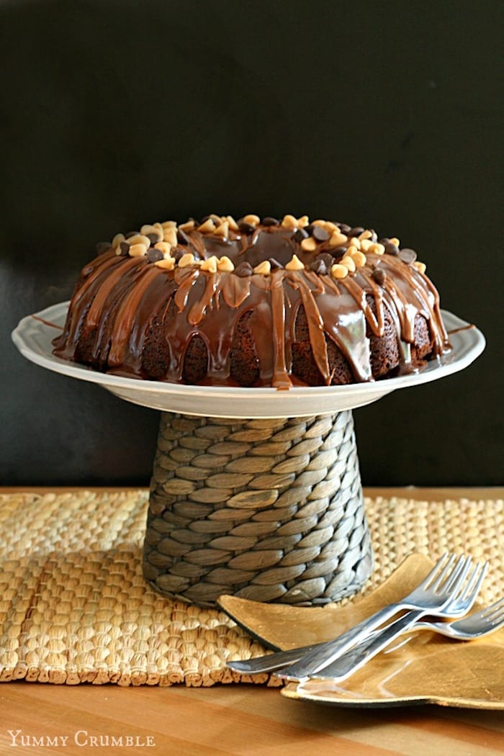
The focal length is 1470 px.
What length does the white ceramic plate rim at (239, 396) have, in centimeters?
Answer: roughly 28.1 centimeters
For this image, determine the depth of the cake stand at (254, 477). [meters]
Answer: roughly 0.980 meters
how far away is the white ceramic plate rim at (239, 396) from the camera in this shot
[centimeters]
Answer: roughly 89.0 centimeters
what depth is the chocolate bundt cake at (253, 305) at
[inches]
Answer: roughly 36.2 inches
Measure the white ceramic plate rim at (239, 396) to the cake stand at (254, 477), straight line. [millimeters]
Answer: roughly 106 millimeters
